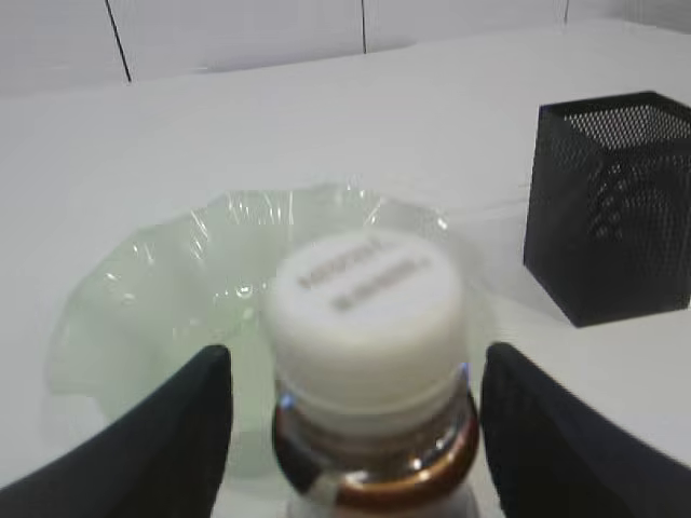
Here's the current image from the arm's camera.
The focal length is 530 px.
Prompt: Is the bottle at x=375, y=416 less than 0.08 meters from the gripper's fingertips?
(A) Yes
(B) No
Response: (A) Yes

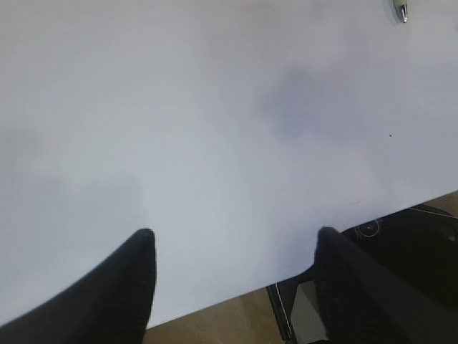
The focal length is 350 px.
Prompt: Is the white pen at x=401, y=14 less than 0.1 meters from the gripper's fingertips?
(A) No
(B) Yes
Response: (A) No

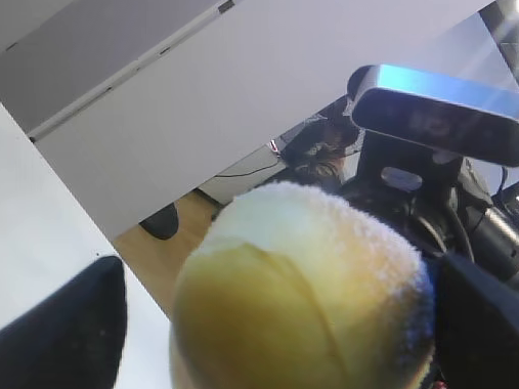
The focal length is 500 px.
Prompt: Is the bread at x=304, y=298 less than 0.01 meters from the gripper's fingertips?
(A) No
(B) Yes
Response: (A) No

